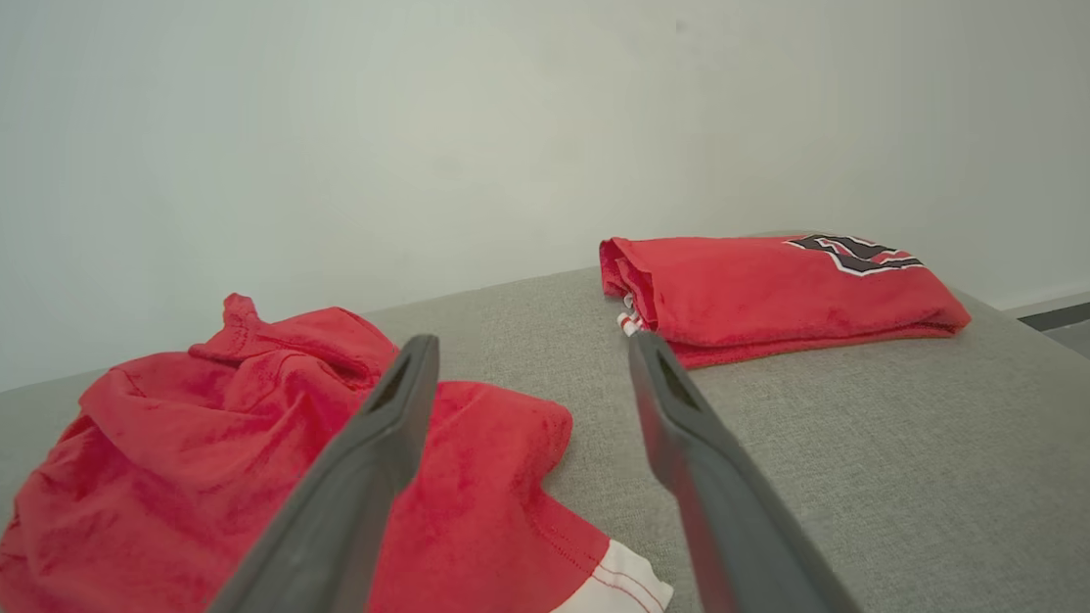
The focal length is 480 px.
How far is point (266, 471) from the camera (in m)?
0.21
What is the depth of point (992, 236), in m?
0.68
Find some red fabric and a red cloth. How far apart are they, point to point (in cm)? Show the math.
Red fabric: at (179, 460), depth ≈ 20.9 cm
Red cloth: at (757, 296), depth ≈ 31.4 cm
Gap across the image ≈ 31.3 cm
Depth gap = 31.4 - 20.9 = 10.5 cm
Distance = sqrt(gap across the image^2 + depth gap^2) = sqrt(31.3^2 + 10.5^2) = 33.0 cm
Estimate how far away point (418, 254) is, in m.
0.63
